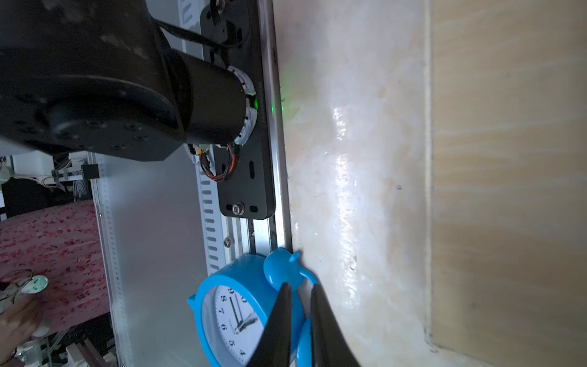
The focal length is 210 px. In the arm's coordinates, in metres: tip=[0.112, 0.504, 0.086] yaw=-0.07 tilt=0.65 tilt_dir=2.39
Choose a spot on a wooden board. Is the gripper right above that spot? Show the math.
Wooden board: at (508, 202)
Spot straight below the gripper: (347, 243)
Error right in the image ~ 0.086 m
Error up in the image ~ 0.040 m
Image right, in the arm's axes = (cos(yaw), sin(yaw)) = (cos(-0.07), sin(-0.07)) = (0.998, -0.070)
Image up, in the arm's axes = (-sin(yaw), cos(yaw)) = (0.070, 0.998)
Move = error right * image right + error up * image up = 0.086 * (0.998, -0.070) + 0.040 * (0.070, 0.998) = (0.089, 0.034) m
New position = tip + move = (0.112, 0.504) + (0.089, 0.034) = (0.201, 0.538) m
Length of the move = sqrt(0.089**2 + 0.034**2) = 0.095 m
Lined up (within 0.02 m)? 0.095 >= 0.02, so no
